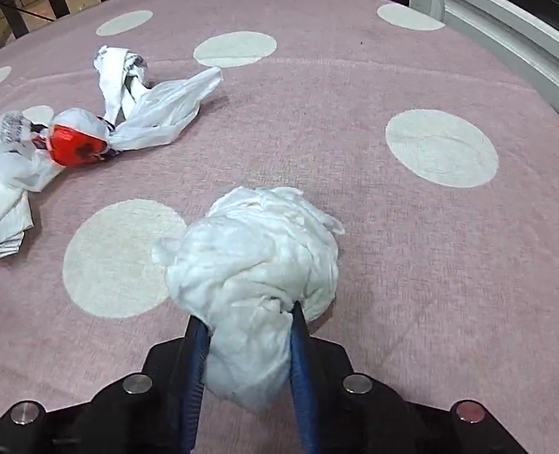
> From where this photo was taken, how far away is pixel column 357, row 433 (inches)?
2.7 in.
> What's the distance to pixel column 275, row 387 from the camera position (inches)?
4.1 in.
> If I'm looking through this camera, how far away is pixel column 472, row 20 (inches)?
16.8 in.
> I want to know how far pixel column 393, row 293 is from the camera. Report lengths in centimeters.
15.1 cm.
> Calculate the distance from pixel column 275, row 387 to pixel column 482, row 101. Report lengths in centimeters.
23.5 cm.
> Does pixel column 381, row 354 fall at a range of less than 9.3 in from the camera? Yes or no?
Yes.
